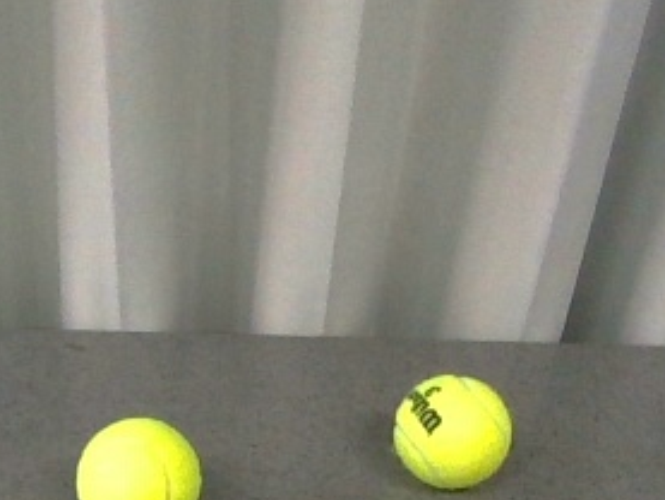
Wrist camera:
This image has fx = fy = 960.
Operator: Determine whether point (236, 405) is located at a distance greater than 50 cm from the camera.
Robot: yes
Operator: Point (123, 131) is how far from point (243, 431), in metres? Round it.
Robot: approx. 0.22 m
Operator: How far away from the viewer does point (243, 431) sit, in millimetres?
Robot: approx. 616 mm
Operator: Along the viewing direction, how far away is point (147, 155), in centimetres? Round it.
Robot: approx. 67 cm
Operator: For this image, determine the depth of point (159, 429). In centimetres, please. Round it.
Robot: approx. 50 cm
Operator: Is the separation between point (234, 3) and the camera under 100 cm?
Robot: yes
